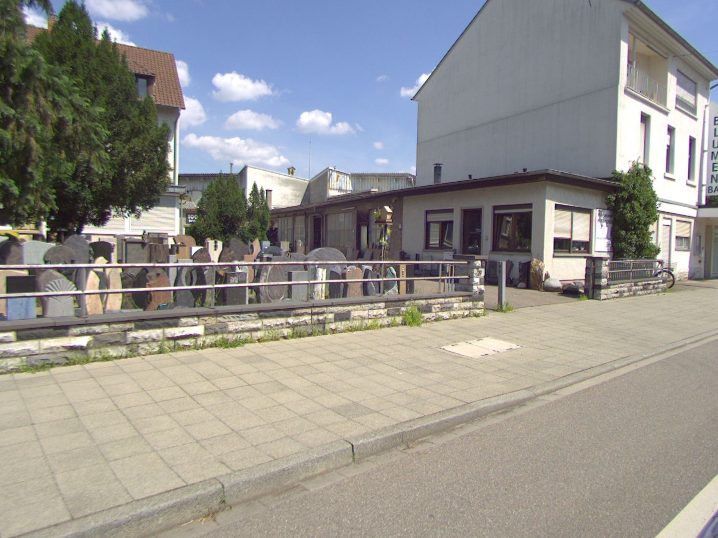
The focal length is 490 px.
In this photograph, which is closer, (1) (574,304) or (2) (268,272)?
(2) (268,272)

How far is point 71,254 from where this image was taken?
11.8 metres

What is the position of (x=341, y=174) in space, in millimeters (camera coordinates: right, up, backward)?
(-1560, 7742, -41801)

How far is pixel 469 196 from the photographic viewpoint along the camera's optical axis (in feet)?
57.9

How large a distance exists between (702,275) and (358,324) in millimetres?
24415

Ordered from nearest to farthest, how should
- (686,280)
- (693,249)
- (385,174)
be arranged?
1. (686,280)
2. (693,249)
3. (385,174)

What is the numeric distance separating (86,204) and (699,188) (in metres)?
26.7

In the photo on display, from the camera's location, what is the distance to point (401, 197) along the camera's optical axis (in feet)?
69.3

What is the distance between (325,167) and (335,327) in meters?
35.5

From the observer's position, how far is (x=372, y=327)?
785 cm

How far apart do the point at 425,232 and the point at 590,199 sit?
20.0 feet

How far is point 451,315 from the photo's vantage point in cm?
914

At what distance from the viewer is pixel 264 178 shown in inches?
1690

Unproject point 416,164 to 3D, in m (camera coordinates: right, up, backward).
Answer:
(3.45, 6.07, -29.39)

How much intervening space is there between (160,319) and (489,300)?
26.8 ft

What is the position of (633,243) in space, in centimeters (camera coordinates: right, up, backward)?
(1006, 92, -1826)

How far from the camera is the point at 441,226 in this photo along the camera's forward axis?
21.2 m

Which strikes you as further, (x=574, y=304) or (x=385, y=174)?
(x=385, y=174)

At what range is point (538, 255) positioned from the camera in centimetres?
1529

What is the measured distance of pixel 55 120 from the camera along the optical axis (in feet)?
26.7

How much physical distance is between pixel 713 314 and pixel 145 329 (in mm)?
12269

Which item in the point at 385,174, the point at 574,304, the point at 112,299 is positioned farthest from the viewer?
the point at 385,174

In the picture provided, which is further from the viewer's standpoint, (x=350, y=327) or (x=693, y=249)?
(x=693, y=249)
